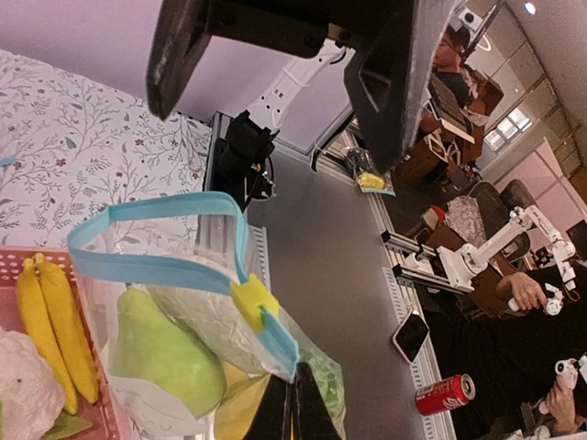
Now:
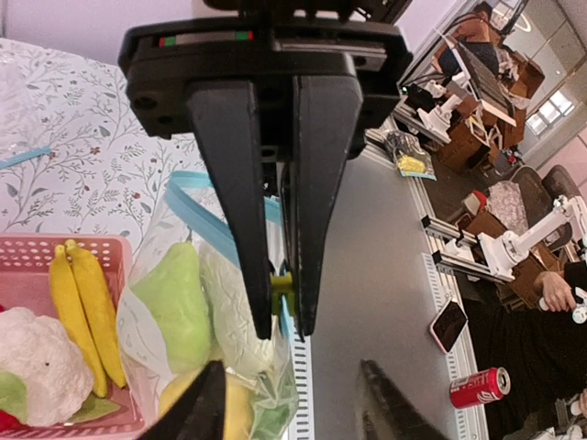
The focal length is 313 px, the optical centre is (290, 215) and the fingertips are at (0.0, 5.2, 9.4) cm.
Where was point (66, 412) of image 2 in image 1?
[39, 430]
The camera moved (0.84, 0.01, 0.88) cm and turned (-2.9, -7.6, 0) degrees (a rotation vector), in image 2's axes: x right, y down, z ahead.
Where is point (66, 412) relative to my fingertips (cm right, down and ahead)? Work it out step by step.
In image 1: (39, 430)
Lens distortion: too large to triangulate
Estimated depth ≈ 18.8 cm
Right of the camera ≈ -19.7 cm
Down from the camera ≈ 17.3 cm
Offset = (right, down, depth) − fingertips = (-19.7, 17.3, 18.8) − (0.0, 5.2, 9.4) = (-19.7, 12.1, 9.4) cm
If I closed now, would that point be between the fingertips? no
